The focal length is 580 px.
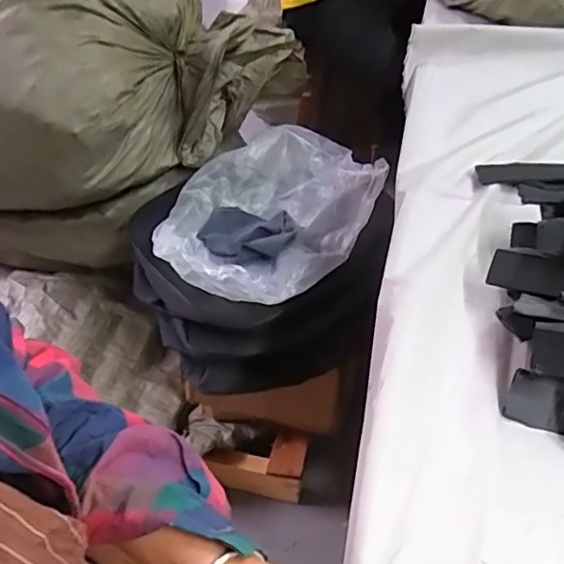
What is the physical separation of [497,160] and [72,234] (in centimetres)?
94.3

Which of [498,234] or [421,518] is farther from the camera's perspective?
[498,234]

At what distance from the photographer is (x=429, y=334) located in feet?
1.791

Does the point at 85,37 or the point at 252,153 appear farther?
the point at 252,153

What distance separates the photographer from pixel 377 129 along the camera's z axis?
170.9 centimetres

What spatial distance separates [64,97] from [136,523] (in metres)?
0.863

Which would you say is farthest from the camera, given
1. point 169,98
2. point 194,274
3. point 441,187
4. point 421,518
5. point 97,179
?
point 169,98

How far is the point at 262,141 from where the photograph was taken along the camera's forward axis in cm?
113.6

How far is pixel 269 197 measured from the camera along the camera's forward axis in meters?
1.118

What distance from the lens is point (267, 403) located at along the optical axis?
1.124 m

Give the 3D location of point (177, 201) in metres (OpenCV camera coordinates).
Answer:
(-0.189, -0.146, 1.052)

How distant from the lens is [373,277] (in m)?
0.941

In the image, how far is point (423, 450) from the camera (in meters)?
0.460

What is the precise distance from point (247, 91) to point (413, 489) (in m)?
0.933

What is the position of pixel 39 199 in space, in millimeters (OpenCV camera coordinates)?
(-458, -155, 1090)

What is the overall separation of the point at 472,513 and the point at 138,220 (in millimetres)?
821

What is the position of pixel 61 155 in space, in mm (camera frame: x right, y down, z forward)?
(-397, -228, 1038)

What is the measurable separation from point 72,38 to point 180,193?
0.315 m

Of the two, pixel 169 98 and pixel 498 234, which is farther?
pixel 169 98

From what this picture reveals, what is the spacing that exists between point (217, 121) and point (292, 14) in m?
0.511

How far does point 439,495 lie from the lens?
1.417ft

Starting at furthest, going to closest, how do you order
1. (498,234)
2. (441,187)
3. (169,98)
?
(169,98), (441,187), (498,234)

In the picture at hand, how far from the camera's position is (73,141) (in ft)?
3.344
